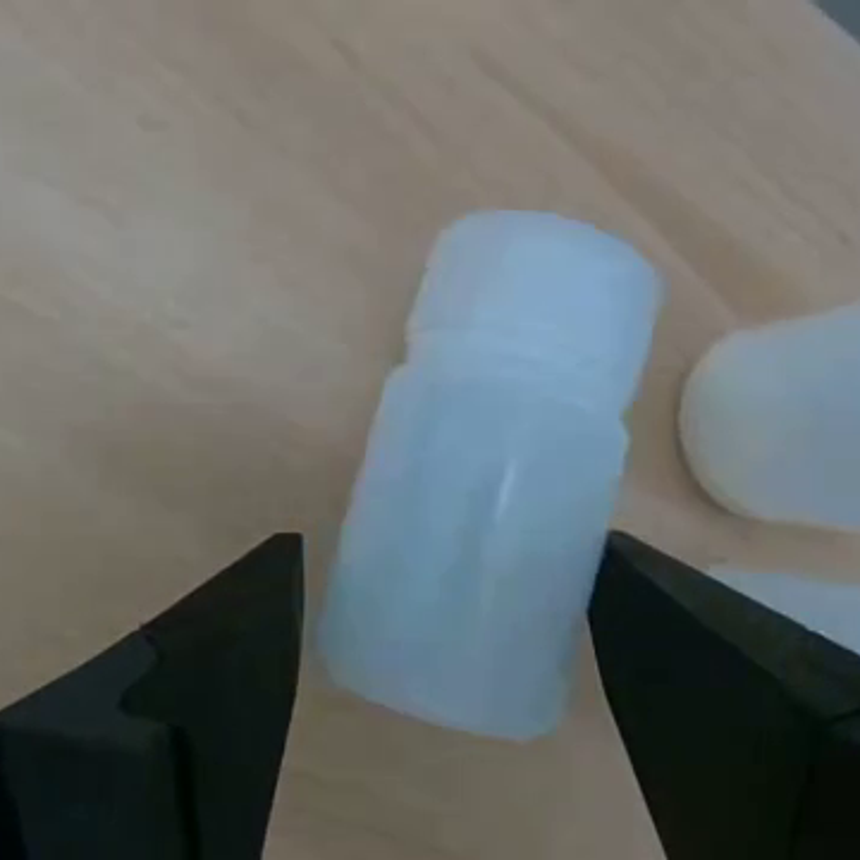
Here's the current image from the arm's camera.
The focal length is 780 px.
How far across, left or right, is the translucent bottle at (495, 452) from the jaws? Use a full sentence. The left/right gap between the gripper fingers and the translucent bottle at (495, 452) measures 0.3 centimetres to the right.
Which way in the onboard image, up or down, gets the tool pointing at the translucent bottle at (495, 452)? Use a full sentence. In this camera frame, the fingers aim at the translucent bottle at (495, 452) once they move up.
